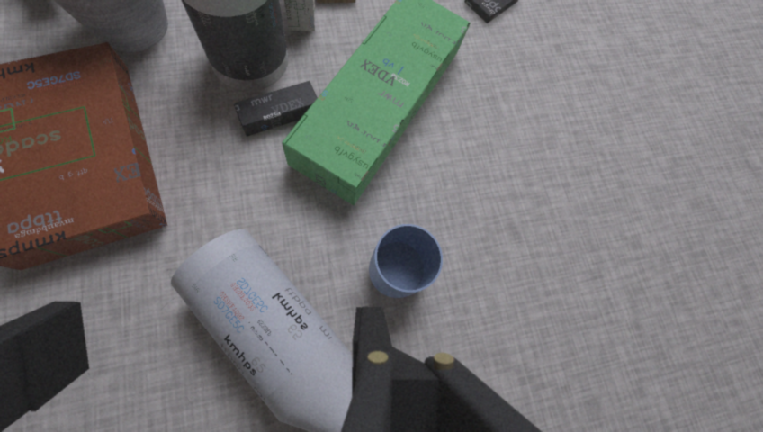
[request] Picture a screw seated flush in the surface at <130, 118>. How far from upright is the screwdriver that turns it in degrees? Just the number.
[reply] 90
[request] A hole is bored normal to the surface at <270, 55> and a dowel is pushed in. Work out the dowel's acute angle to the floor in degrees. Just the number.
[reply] 0
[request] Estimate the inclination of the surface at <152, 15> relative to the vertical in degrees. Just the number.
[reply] 11
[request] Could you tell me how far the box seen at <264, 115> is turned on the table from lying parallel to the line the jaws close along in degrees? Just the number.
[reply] 25
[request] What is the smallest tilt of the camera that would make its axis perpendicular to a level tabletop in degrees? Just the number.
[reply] 18
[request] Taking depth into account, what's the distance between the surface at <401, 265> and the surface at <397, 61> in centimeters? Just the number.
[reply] 17.1
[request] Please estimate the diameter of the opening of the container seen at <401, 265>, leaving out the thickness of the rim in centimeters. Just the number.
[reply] 4.5
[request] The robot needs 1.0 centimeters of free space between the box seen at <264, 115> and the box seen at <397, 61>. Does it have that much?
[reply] no
